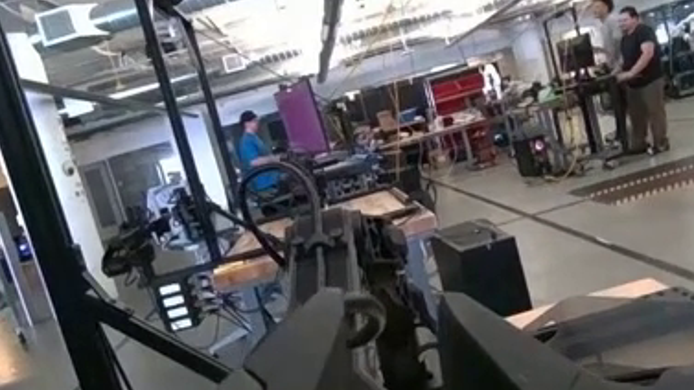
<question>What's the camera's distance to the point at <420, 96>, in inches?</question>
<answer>From the viewpoint of this photo, the point at <420, 96> is 227.6 in away.</answer>
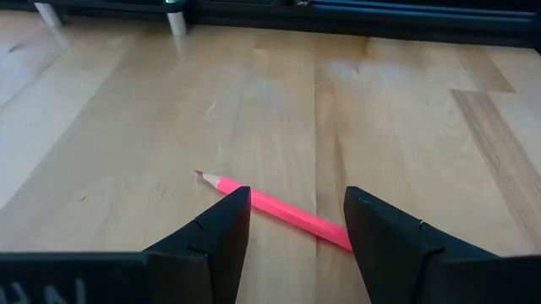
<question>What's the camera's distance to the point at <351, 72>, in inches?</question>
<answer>From the viewpoint of this photo, the point at <351, 72> is 7.8 in away.</answer>
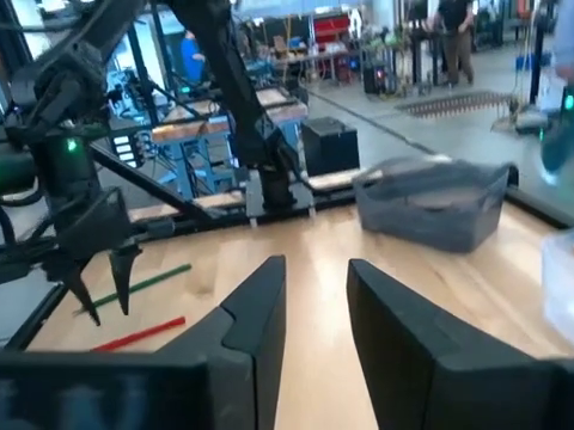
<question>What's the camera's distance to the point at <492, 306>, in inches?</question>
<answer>From the viewpoint of this photo, the point at <492, 306> is 16.5 in away.</answer>
